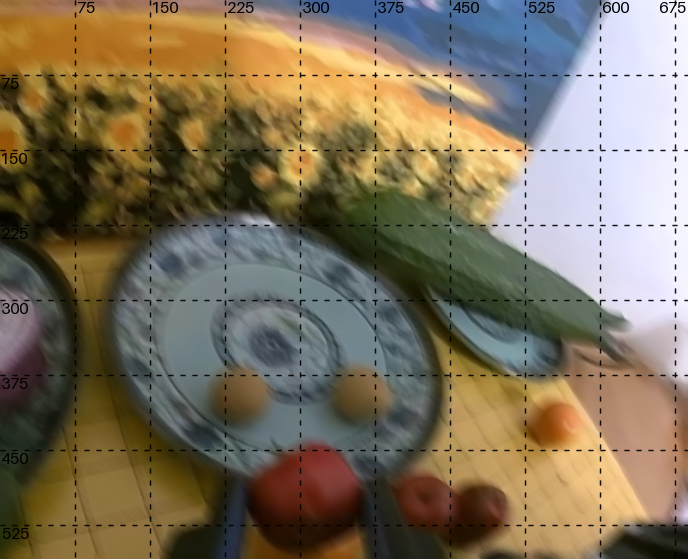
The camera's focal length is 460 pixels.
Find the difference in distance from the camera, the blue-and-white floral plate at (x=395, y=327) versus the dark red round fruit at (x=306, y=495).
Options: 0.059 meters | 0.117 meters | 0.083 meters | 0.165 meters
0.165 meters

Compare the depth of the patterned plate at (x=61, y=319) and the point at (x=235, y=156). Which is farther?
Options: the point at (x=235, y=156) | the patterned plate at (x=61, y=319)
the point at (x=235, y=156)

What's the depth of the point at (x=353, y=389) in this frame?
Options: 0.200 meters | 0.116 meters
0.200 meters

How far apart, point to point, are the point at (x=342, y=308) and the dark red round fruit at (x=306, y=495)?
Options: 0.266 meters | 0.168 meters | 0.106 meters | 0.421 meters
0.168 meters

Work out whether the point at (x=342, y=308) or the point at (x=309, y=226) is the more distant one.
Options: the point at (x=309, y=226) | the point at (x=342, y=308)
the point at (x=309, y=226)

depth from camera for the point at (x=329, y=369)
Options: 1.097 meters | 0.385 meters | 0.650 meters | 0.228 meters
0.228 meters

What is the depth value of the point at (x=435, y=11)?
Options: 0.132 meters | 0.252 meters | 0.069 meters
0.252 meters

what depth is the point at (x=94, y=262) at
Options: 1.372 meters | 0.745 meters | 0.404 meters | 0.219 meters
0.219 meters

